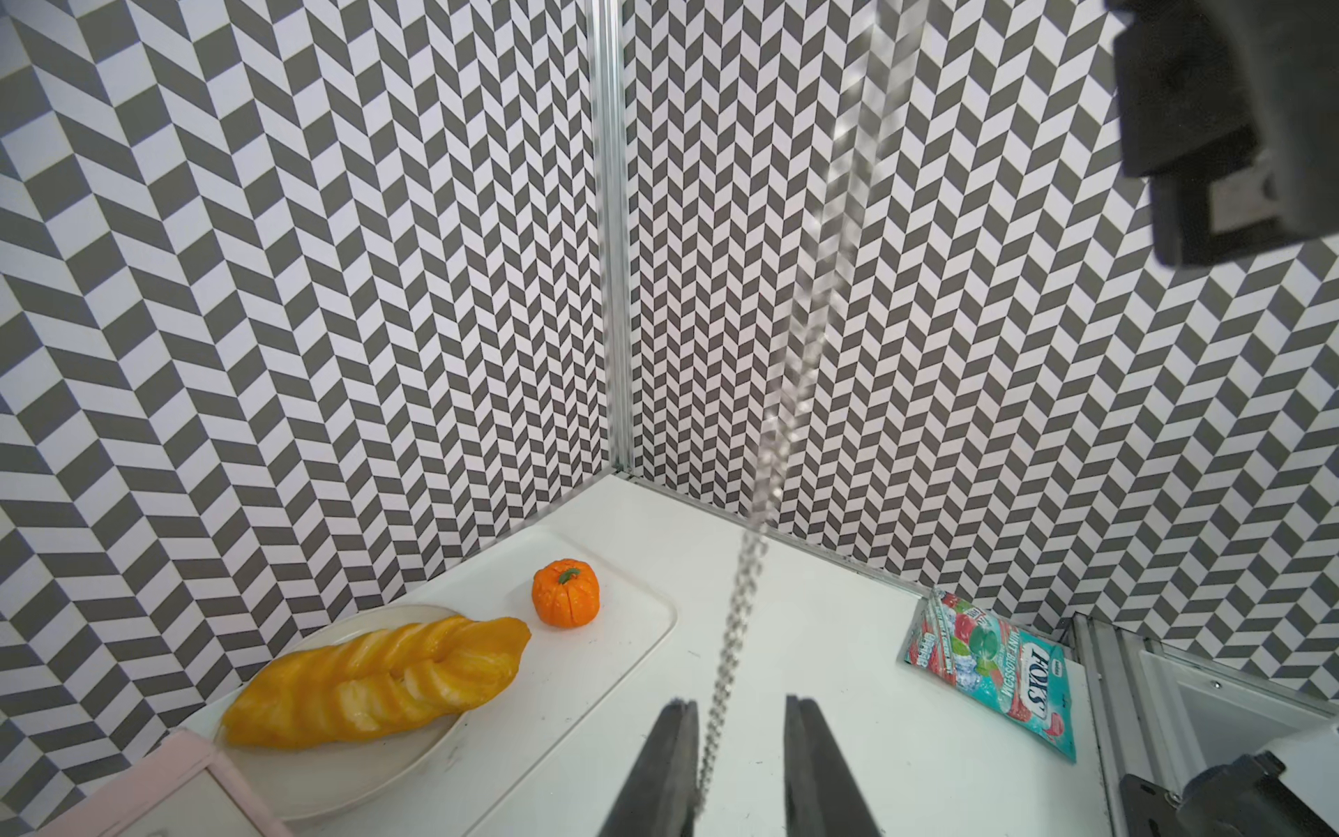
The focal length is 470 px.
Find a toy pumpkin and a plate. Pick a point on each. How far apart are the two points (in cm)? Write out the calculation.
Toy pumpkin: at (563, 592), depth: about 50.0 cm
Plate: at (379, 774), depth: about 38.5 cm
Offset across the image: about 16.0 cm
Depth offset = 50.0 - 38.5 = 11.5 cm
Total distance = sqrt(offset across the image^2 + depth offset^2) = sqrt(16.0^2 + 11.5^2) = 19.7 cm
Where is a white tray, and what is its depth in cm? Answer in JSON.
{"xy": [637, 653], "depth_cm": 49.9}
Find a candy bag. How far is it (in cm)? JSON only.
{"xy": [992, 675], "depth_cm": 49.1}
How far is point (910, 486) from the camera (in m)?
0.607
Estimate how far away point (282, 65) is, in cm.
36.3
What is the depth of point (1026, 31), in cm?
40.6
